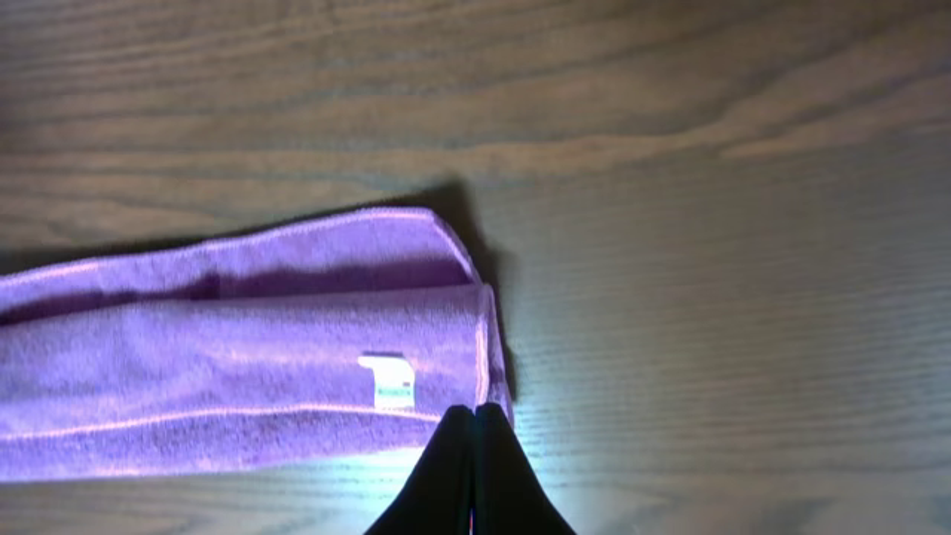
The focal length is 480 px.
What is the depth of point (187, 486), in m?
0.292
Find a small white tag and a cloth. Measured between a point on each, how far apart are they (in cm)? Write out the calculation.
Small white tag: at (394, 376), depth ~ 23.2 cm
Cloth: at (286, 344), depth ~ 22.6 cm
Difference across the image ~ 5.3 cm
Depth difference = 23.2 - 22.6 = 0.6 cm
Distance = sqrt(difference across the image**2 + depth difference**2) = sqrt(5.3**2 + 0.6**2) = 5.3 cm
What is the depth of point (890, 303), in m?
0.221
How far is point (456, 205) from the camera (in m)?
0.233
